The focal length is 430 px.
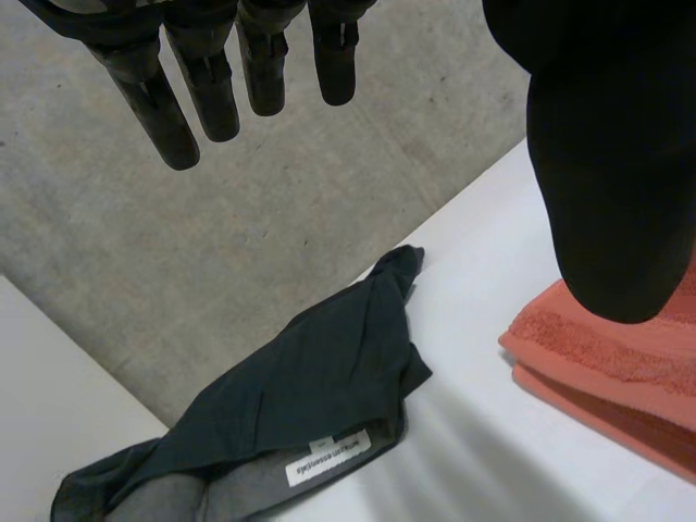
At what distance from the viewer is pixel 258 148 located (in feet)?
2.141

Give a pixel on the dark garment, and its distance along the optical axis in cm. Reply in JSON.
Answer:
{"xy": [305, 381], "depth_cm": 37.7}

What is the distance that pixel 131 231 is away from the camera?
0.631 m

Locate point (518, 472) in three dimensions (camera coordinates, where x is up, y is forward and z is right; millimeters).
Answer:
(-119, 242, 97)

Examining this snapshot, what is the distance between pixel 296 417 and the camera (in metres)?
0.350

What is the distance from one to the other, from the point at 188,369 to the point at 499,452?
55.1 cm

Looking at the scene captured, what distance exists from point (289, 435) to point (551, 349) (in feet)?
0.681

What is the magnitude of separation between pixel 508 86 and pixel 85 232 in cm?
71.6

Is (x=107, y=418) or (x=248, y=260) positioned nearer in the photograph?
(x=107, y=418)

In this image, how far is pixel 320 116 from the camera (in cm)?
66.7

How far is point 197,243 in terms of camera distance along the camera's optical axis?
655 millimetres

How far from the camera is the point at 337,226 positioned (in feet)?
2.297

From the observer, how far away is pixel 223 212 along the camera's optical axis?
656 mm

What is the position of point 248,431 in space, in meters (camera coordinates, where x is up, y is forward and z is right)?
(-0.139, 0.354, -0.084)

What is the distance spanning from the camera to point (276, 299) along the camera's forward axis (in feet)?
2.286

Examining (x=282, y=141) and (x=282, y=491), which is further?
(x=282, y=141)

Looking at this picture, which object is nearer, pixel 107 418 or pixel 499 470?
pixel 499 470

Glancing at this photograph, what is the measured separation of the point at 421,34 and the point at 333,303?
0.483 meters
